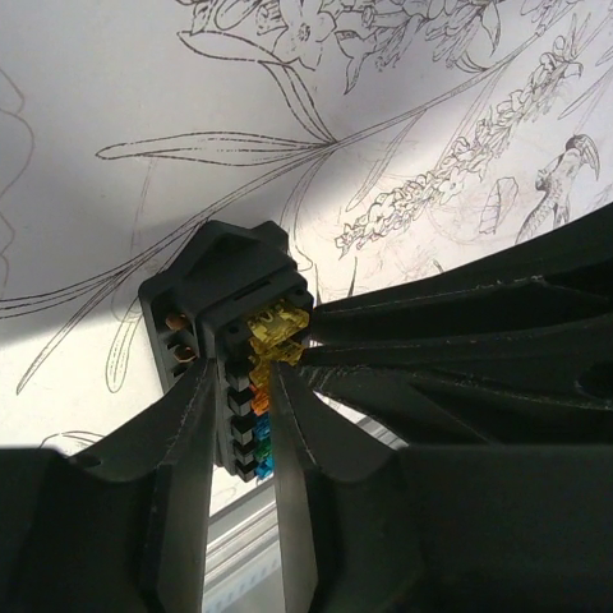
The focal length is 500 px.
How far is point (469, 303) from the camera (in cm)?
12.7
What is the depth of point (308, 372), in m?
0.146
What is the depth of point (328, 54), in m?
0.141
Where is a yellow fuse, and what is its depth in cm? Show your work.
Pixel: (281, 319)
Edges: (253, 336), (301, 310)
Apparent size = √((301 − 253)² + (336 − 310)²) = 55 px
True size ≈ 1.7 cm
Depth = focal length × true size / apparent size = 500 × 1.7 / 55 = 15.5 cm
